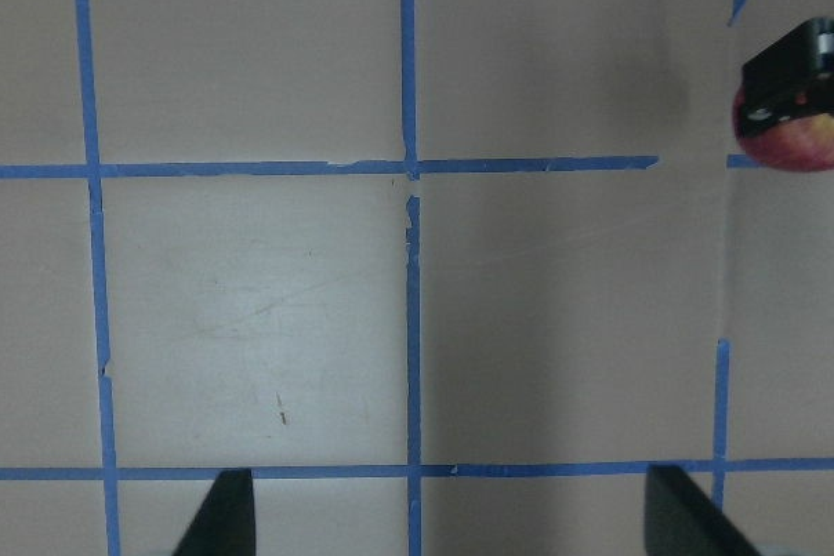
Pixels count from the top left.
Am I, at my fingertips, closer than 6 in to the dark apple? No.
